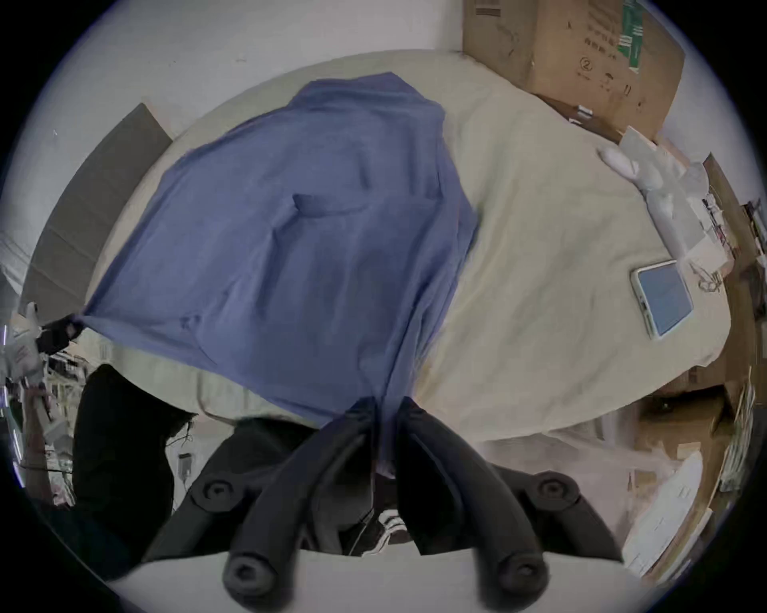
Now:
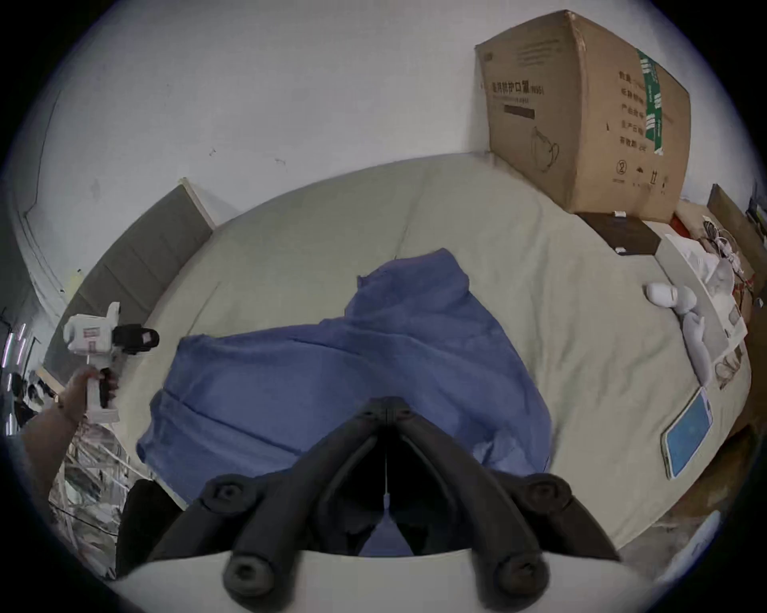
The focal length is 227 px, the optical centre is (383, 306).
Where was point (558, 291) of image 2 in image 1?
[492, 119]
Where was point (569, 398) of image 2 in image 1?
[495, 183]
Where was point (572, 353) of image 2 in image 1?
[501, 154]
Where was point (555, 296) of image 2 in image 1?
[487, 121]
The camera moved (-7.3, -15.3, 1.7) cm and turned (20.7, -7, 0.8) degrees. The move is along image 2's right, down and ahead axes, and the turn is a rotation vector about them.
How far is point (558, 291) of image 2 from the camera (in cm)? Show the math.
In image 1: (492, 119)
Lens distortion: too large to triangulate
Estimated depth ≈ 26.8 cm
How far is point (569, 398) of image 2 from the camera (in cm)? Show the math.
In image 1: (495, 183)
Lens distortion: too large to triangulate
Estimated depth ≈ 18.1 cm
